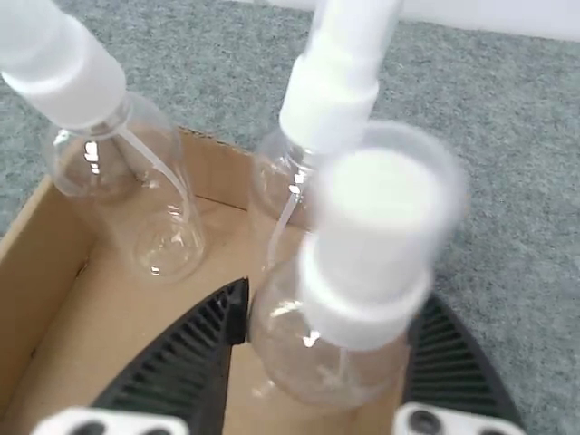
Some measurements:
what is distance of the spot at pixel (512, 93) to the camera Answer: The camera is 383 mm from the spot at pixel (512, 93).
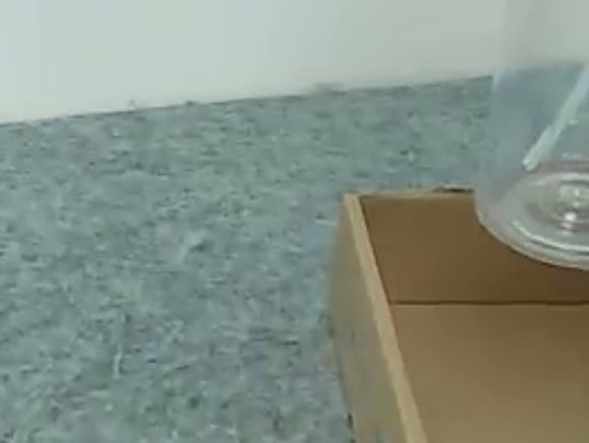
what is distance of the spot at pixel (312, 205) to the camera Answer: The camera is 510 mm from the spot at pixel (312, 205).
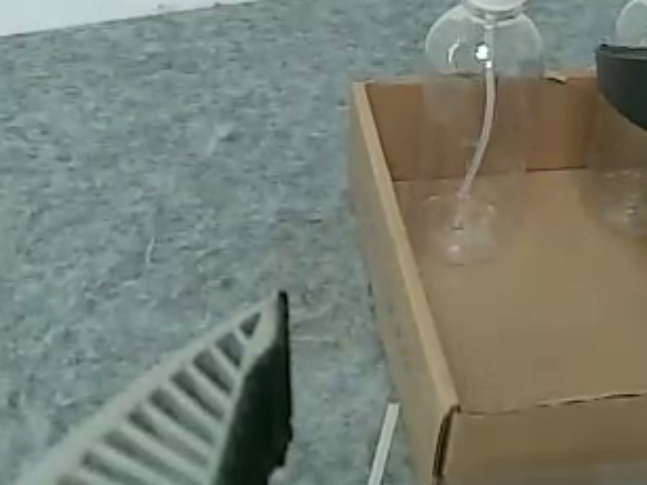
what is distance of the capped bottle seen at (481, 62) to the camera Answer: The camera is 338 mm from the capped bottle seen at (481, 62).
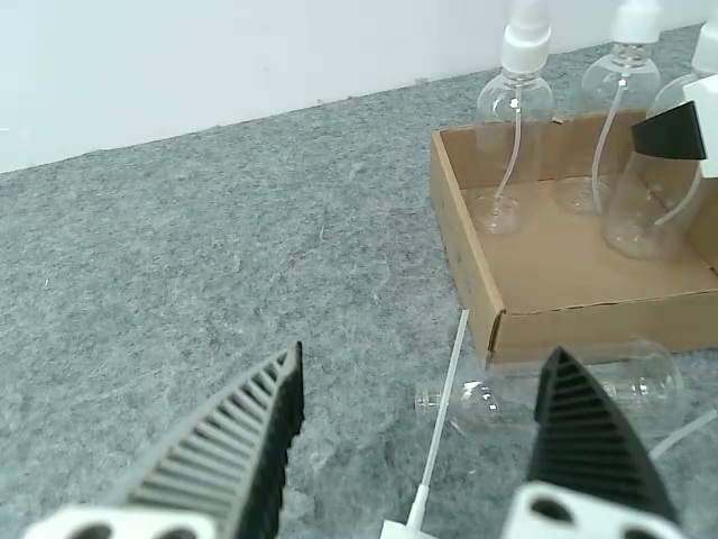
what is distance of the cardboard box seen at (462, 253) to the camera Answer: The camera is 297 mm from the cardboard box seen at (462, 253).
